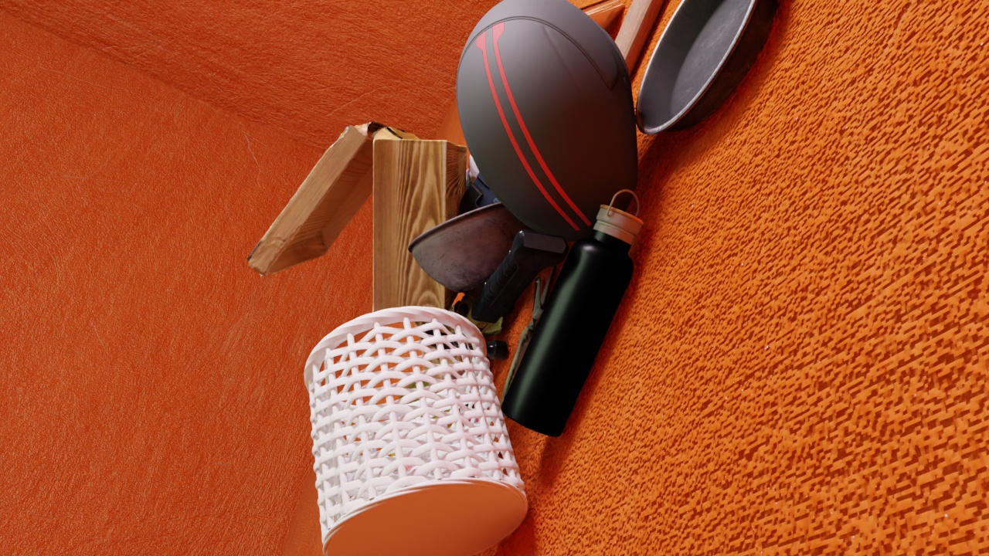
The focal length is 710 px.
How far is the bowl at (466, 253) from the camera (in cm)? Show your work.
Edge pixels: (503, 204), (432, 278)
Actual size across the line of sight ≈ 11.4 cm
Size in the image = √((503 − 432)² + (278 − 204)²) = 103 px
Distance = focal length × actual size ÷ size in the image = 710 × 11.4 ÷ 103 = 78.6 cm
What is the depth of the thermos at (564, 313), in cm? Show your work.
Edge pixels: (634, 192), (527, 428)
Actual size across the line of sight ≈ 23.8 cm
Size in the image = √((634 − 527)² + (428 − 192)²) = 259 px
Distance = focal length × actual size ÷ size in the image = 710 × 23.8 ÷ 259 = 65.2 cm
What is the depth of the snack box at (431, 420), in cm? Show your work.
Edge pixels: (391, 404), (477, 404)
Actual size across the line of sight ≈ 12.6 cm
Size in the image = 477 − 391 = 86 px
Distance = focal length × actual size ÷ size in the image = 710 × 12.6 ÷ 86 = 104.0 cm
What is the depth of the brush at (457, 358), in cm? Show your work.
Edge pixels: (408, 387), (485, 357)
Actual size across the line of sight ≈ 12.1 cm
Size in the image = √((485 − 408)² + (387 − 357)²) = 83 px
Distance = focal length × actual size ÷ size in the image = 710 × 12.1 ÷ 83 = 103.5 cm
